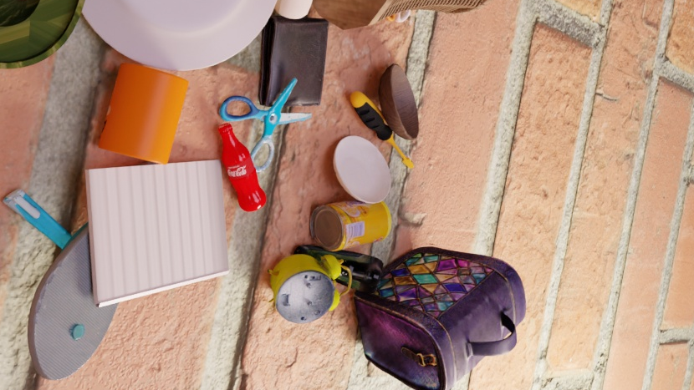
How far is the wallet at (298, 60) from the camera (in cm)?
101.7
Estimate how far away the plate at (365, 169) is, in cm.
110.4
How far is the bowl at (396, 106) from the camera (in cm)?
113.5
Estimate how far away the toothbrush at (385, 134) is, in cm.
115.1
